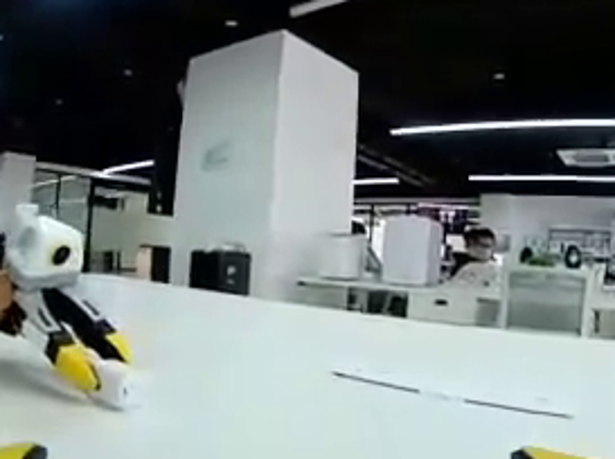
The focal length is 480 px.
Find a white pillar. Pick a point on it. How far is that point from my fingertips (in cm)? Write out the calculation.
Where the fingertips would meet: pixel (316, 443), depth: about 12.8 cm
White pillar: pixel (269, 104), depth: about 331.8 cm
Ahead = object depth - fingertip depth = 331.8 - 12.8 = 319.0 cm
Right of the fingertips: about -7.0 cm
Down from the fingertips: about -110.4 cm
Distance = sqrt(ahead^2 + right^2 + down^2) = sqrt(319.0^2 + (-7.0)^2 + (-110.4)^2) = 337.6 cm
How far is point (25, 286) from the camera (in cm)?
42.6
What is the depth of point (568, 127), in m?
4.34
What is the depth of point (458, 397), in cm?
47.8
